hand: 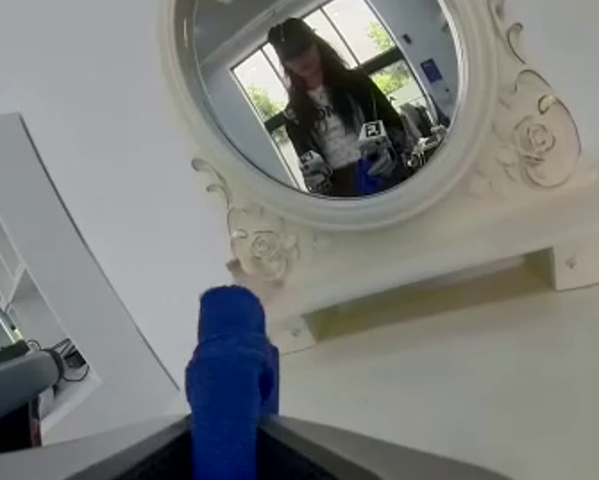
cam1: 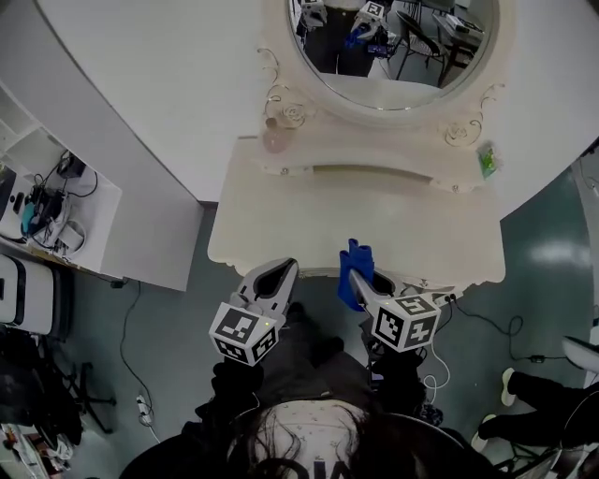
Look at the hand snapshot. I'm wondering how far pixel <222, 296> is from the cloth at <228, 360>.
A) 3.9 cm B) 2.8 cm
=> B
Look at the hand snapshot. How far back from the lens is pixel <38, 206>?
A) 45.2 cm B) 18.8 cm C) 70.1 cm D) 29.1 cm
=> C
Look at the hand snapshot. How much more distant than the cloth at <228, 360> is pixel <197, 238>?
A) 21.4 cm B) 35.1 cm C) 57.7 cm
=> C
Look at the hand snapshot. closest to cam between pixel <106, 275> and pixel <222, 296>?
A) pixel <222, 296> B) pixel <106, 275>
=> A
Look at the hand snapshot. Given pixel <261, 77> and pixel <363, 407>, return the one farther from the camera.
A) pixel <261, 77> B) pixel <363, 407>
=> A
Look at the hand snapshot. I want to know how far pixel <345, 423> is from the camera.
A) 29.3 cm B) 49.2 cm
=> A
